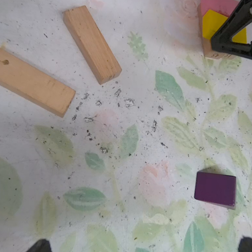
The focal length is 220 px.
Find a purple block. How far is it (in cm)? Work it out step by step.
Location: (215, 189)
Opposite edges: (196, 181), (236, 191)
Span in pixels = sqrt((236 - 196)^2 + (191 - 181)^2) = 41 px
True span ≈ 4.3 cm
Distance from the camera = focal length * true span / span in pixels = 220 * 4.3 / 41 = 23.1 cm
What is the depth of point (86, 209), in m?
0.201
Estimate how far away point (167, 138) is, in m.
0.249
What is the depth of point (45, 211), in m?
0.188
